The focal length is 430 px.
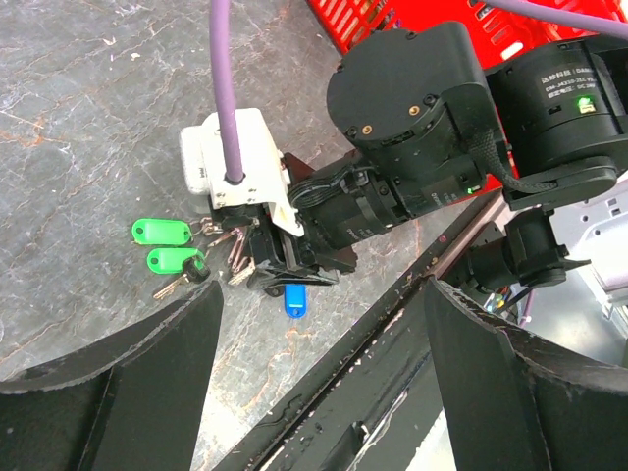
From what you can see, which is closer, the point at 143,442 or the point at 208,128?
the point at 143,442

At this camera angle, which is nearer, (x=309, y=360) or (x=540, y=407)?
(x=540, y=407)

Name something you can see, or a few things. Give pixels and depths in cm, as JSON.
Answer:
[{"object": "blue tag", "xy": [295, 299], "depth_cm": 41.6}, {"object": "green keys", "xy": [161, 231], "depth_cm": 36.8}]

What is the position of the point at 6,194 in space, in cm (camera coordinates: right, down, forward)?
(-23.0, -3.1, 32.3)

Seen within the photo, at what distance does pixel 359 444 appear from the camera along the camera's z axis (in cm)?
39.7

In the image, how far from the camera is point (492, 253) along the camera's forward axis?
537mm

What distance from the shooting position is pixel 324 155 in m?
0.51

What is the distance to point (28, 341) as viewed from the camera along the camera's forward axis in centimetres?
29.9

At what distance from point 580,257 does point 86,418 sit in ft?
1.67

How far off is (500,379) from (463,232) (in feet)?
1.82

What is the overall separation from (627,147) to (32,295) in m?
0.38

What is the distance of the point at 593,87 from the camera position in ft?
0.68

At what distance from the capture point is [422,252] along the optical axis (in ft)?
1.80

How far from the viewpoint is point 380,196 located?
0.829 feet

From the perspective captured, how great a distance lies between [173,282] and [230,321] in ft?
0.20

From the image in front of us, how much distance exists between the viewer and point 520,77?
224mm

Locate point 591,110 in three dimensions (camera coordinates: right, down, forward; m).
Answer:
(0.138, -0.062, 0.204)

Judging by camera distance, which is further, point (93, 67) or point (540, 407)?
point (93, 67)
